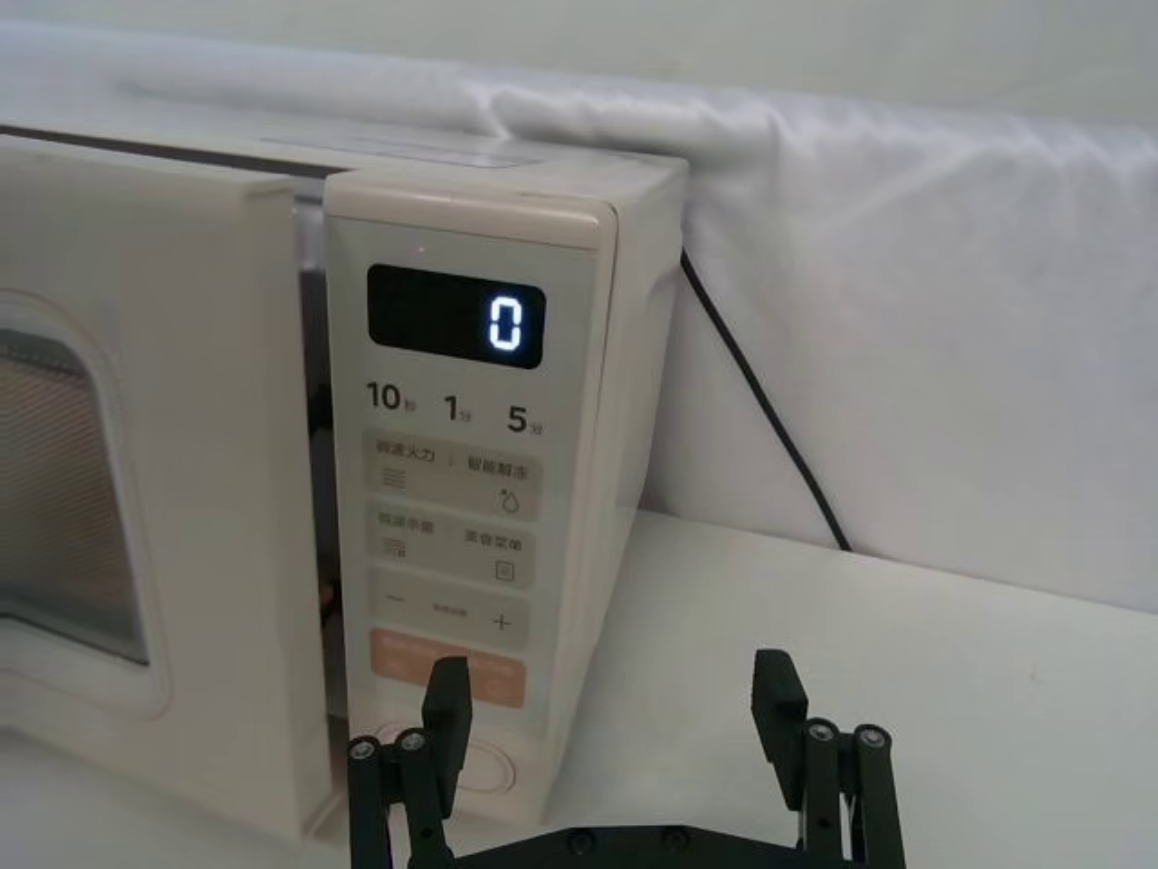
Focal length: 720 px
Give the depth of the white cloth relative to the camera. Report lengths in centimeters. 43.8
